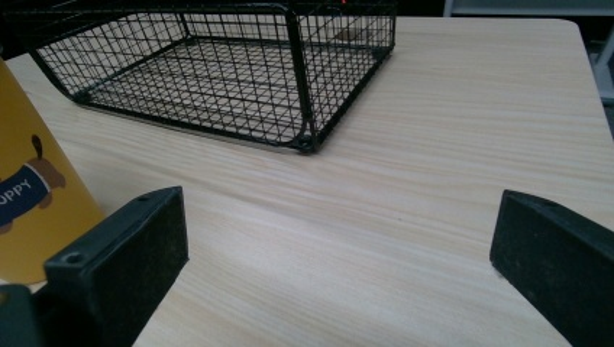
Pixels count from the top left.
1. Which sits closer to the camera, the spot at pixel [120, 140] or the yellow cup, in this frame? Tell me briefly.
The yellow cup, it seems.
